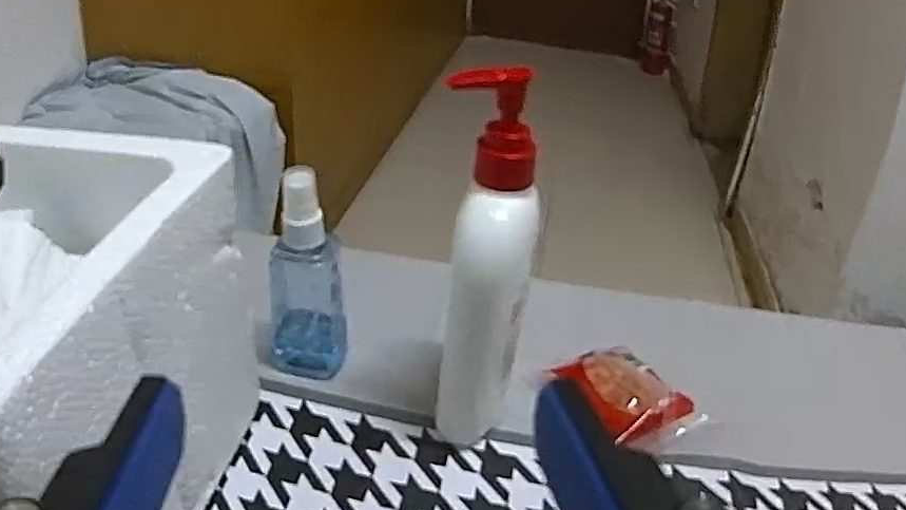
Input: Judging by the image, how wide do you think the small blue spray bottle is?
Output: I'd say 1.5 inches.
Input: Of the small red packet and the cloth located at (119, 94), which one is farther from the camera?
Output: The more distant is the cloth.
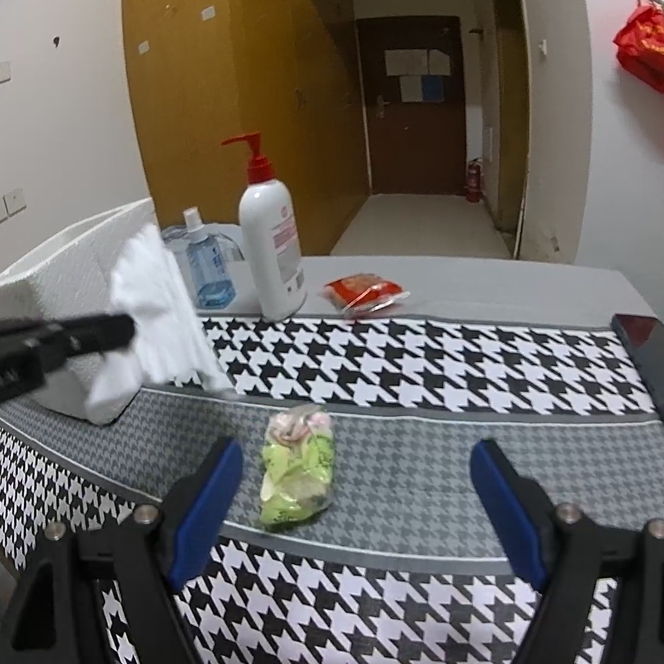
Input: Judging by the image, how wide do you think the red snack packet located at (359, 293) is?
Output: I'd say 2.7 inches.
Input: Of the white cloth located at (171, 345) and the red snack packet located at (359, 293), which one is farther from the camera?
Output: The more distant is the red snack packet.
